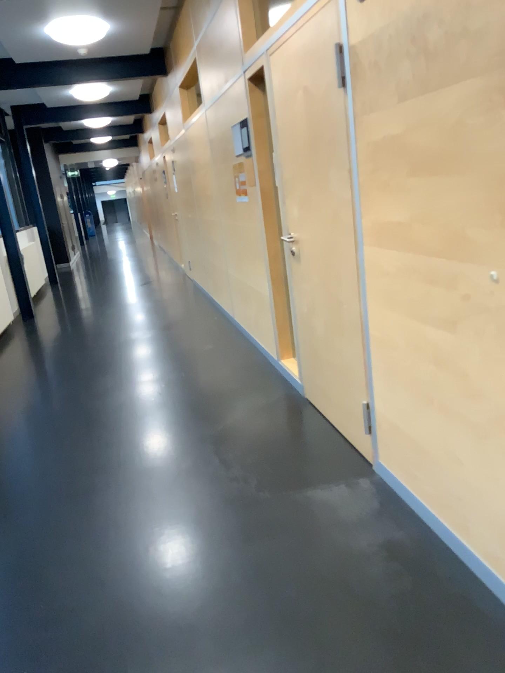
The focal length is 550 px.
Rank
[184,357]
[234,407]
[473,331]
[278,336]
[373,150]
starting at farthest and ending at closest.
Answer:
1. [184,357]
2. [278,336]
3. [234,407]
4. [373,150]
5. [473,331]

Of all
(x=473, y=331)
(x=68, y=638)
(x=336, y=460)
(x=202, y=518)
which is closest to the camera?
(x=473, y=331)

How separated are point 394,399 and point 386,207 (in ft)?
2.56

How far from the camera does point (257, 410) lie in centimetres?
346

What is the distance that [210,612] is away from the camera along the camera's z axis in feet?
6.08

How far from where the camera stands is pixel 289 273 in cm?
345

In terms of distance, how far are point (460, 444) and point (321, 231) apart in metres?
1.28

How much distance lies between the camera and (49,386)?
14.3 ft

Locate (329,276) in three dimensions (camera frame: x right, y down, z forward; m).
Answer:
(0.38, -0.26, 2.74)

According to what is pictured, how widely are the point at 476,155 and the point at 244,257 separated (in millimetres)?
3032

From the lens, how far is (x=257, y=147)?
12.2ft

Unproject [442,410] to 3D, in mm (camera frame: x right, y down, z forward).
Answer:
(655, 279, 1907)

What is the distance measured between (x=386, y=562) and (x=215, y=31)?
366 centimetres

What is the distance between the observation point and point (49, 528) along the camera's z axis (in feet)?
8.09

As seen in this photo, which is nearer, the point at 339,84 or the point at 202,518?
the point at 339,84

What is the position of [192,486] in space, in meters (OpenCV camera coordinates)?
(-0.28, 0.76, 2.67)

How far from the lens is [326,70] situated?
231 cm

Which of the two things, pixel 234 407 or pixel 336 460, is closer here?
pixel 336 460

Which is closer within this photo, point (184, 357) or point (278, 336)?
point (278, 336)

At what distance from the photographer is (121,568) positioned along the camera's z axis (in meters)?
2.13

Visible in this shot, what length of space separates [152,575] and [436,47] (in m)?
1.99

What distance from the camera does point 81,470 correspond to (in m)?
2.96

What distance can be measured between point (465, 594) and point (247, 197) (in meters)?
3.03
